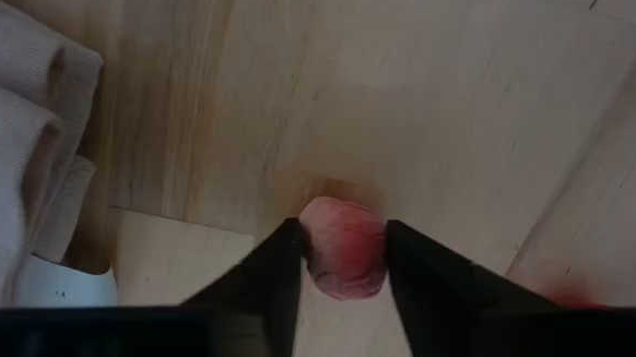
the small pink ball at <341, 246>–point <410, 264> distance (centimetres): 2
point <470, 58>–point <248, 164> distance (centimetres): 7
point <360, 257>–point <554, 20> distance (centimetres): 8
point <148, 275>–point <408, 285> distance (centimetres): 8
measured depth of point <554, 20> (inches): 4
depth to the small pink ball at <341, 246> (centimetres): 10
